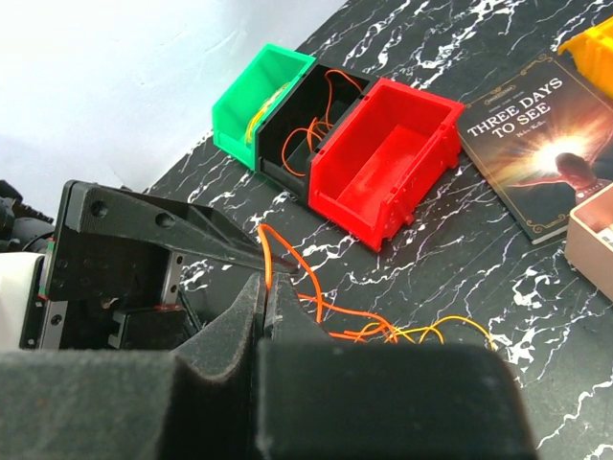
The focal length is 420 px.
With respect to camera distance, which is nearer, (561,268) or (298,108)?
(561,268)

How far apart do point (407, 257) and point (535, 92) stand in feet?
0.817

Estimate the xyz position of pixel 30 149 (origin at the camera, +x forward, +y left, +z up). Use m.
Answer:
(0.666, 0.458, 0.133)

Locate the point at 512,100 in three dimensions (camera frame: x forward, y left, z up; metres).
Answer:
(0.513, -0.251, 0.158)

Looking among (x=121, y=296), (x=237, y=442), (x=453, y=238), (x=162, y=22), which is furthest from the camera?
(x=162, y=22)

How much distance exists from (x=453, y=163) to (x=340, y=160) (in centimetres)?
13.6

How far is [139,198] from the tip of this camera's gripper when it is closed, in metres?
0.114

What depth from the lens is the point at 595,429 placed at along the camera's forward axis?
0.352m

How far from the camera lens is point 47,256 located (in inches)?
7.88

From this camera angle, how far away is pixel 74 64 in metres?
0.626

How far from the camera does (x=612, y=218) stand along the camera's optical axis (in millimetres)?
395

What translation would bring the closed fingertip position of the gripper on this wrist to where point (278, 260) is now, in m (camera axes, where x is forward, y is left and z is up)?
(0.088, 0.003, 0.002)

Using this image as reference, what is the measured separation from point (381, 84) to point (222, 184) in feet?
1.004

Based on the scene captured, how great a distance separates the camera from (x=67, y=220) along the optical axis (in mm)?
195

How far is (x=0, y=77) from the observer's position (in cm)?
58.5

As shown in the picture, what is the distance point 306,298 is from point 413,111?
267 millimetres

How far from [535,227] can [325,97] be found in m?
0.344

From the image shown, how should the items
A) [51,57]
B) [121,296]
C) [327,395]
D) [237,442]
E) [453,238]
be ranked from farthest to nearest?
[51,57] → [453,238] → [121,296] → [237,442] → [327,395]

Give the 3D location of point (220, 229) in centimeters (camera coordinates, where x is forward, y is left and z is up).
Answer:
(26.2, 5.5, 0.0)

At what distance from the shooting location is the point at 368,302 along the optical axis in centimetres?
48.7

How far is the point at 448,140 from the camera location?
0.467 meters

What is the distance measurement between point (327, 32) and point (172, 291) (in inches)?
24.84

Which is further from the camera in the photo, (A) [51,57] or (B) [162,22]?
(B) [162,22]

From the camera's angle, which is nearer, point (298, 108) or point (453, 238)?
point (453, 238)

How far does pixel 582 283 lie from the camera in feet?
1.323

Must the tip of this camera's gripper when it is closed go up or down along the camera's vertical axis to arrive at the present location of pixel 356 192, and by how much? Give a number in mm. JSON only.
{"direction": "up", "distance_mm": 69}

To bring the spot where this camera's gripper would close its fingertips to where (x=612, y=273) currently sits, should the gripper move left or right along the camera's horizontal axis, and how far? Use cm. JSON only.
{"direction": "right", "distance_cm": 26.9}
